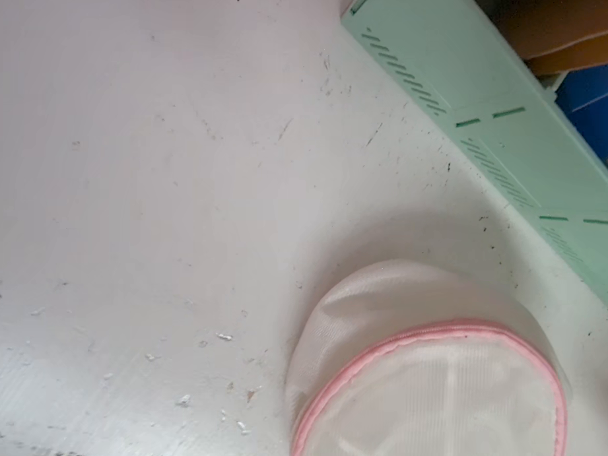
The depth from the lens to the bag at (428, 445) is 0.209 m.
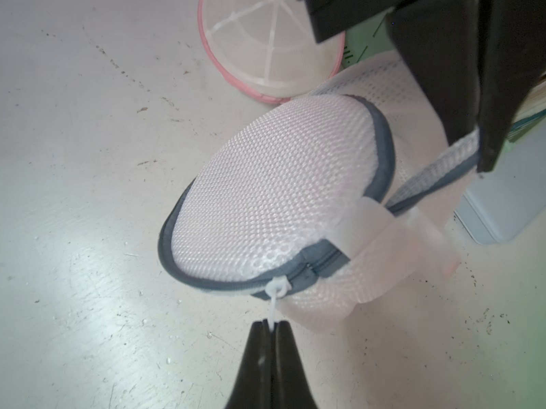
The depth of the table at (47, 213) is 0.205 m.
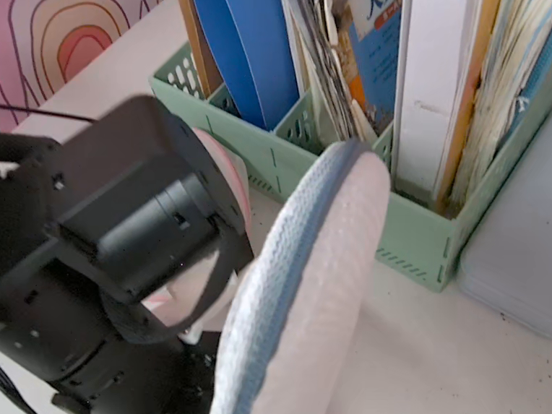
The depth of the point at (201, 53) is 0.432 m.
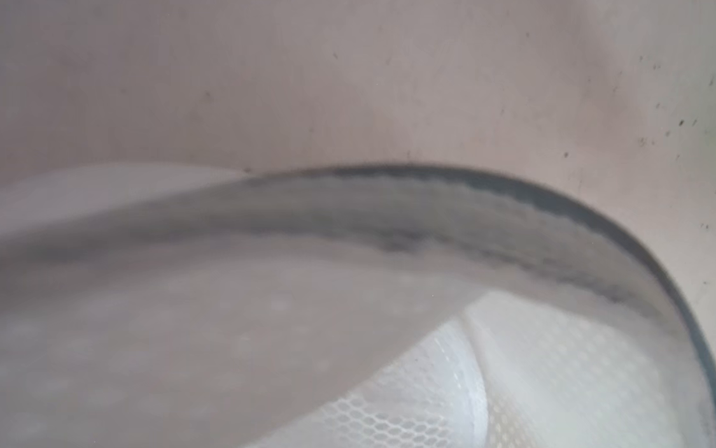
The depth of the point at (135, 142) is 0.101 m.
